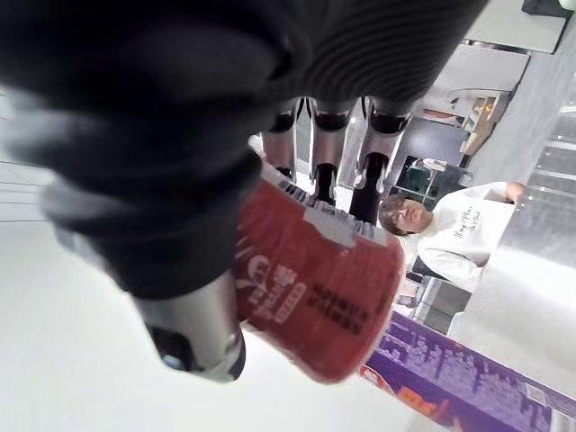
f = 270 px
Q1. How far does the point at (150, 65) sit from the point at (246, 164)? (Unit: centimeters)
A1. approximately 2.6 centimeters

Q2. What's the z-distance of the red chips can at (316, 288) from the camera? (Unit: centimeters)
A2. approximately 8.7 centimeters

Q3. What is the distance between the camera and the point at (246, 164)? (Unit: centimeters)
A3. approximately 6.2 centimeters

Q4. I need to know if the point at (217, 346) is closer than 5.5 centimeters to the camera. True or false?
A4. false

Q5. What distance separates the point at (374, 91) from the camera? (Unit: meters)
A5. approximately 0.084 meters

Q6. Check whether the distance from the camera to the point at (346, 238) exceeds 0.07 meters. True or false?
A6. true

